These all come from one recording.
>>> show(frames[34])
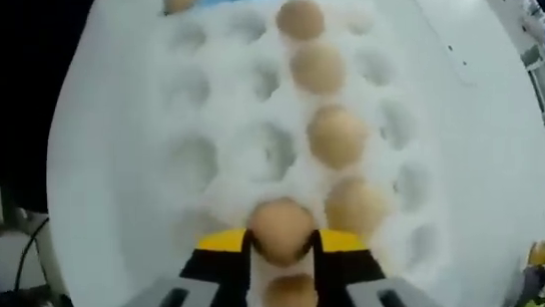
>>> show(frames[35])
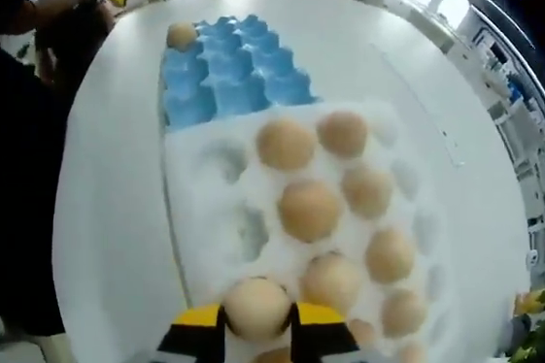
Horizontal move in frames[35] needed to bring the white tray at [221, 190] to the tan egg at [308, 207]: right.
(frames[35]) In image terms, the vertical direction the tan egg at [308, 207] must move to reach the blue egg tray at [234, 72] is up.
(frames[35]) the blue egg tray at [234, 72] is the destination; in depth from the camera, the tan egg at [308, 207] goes farther
